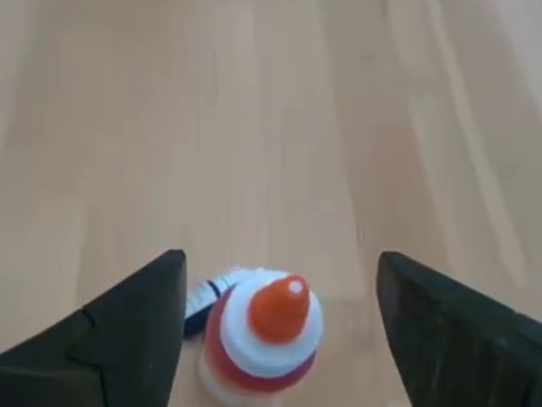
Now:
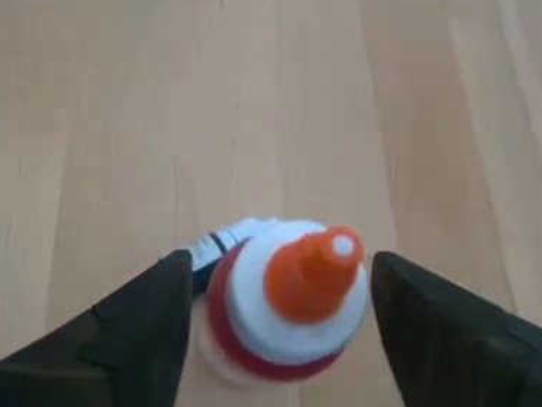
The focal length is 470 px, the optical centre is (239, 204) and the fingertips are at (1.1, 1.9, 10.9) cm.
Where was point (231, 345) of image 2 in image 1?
[224, 365]
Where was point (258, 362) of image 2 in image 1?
[246, 377]
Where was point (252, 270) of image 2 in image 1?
[240, 305]
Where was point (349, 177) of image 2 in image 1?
[322, 232]
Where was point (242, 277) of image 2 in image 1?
[233, 311]
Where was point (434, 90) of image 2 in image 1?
[394, 157]
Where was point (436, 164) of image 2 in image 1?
[397, 220]
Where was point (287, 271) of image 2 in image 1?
[265, 304]
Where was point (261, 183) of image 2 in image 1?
[248, 238]
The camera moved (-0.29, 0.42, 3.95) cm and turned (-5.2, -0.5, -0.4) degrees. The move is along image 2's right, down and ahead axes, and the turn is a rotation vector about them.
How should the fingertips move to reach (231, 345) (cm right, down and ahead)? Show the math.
Match in image 1: (224, 365)
Lens distortion: small
With the camera's turn undone = (224, 365) rotated by (5.2, 0.5, 0.4) degrees = (227, 319)
Shift in y = 319 - 345 = -26 px
Pixels from centre = 319 - 204 = 115 px
Depth = (focal length × move down - pixels from centre × move ahead) / shift = (470 × 0.42 - 115 × 3.95) / (-26) = (197.4 - 454.25) / (-26) = -256.85 / (-26) = 9.9 cm
Right of the camera = (x - centre x) × depth / focal length = (231 - 239) × 9.9 / 470 = -0.2 cm
Down from the camera = (y - centre y) × depth / focal length = (345 - 204) × 9.9 / 470 = 3.0 cm
Offset = (right, down, depth) - fingertips = (-0.2, 3.0, 9.9) - (1.1, 1.9, 10.9) = (-1.3, 1.1, -1.0) cm
Would closing now pinch that exact spot? yes
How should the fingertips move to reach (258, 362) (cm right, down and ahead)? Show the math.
Match in image 1: (246, 377)
Lens distortion: small
With the camera's turn undone = (246, 377) rotated by (5.2, 0.5, 0.4) degrees = (249, 330)
Shift in y = 330 - 362 = -32 px
Pixels from centre = 330 - 204 = 126 px
Depth = (focal length × move down - pixels from centre × move ahead) / shift = (470 × 0.42 - 126 × 3.95) / (-32) = (197.4 - 497.7) / (-32) = -300.3 / (-32) = 9.4 cm
Right of the camera = (x - centre x) × depth / focal length = (258 - 239) × 9.4 / 470 = 0.4 cm
Down from the camera = (y - centre y) × depth / focal length = (362 - 204) × 9.4 / 470 = 3.2 cm
Offset = (right, down, depth) - fingertips = (0.4, 3.2, 9.4) - (1.1, 1.9, 10.9) = (-0.7, 1.3, -1.5) cm
Would closing now pinch that exact spot? yes
